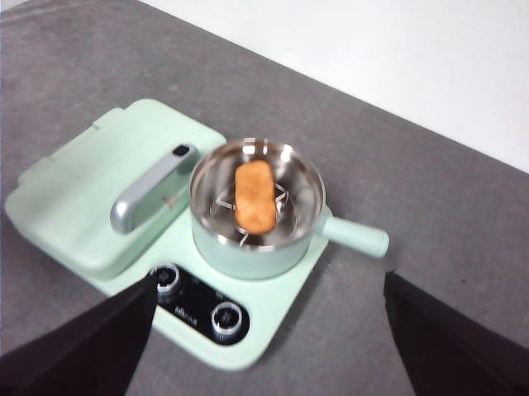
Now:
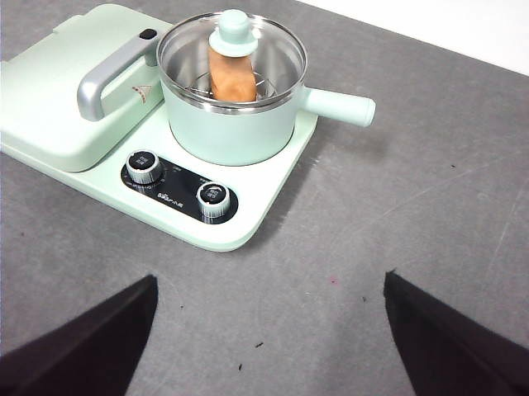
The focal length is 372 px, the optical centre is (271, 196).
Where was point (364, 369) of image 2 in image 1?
out of view
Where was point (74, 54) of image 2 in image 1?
[112, 156]
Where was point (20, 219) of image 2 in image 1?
[46, 311]
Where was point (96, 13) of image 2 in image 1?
[135, 108]
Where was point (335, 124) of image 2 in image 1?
hidden
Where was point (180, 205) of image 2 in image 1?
[194, 321]
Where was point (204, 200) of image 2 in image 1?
[217, 323]
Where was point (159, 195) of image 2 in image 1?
[176, 308]
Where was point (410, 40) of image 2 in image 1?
[431, 134]
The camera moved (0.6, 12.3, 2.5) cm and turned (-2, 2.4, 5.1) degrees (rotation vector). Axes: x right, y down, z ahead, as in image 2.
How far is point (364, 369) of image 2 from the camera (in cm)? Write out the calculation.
In image 1: out of view, so can't triangulate
Estimated depth ~ 36.9 cm
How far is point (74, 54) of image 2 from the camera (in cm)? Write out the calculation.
In image 1: (112, 156)
Lens distortion: small
Without the rotation = (112, 156) rotated by (2, -2.4, -5.1) degrees = (89, 157)
Parallax in y = 157 - 54 = 103 px
Pixels from centre = 157 - 196 = -39 px
Depth = (focal length * move down - pixels from centre * move ahead) / parallax = (372 * 12.3 - (-39) * 2.5) / 103 = (4575.6 - (-97.5)) / 103 = 4673.1 / 103 = 45.4 cm
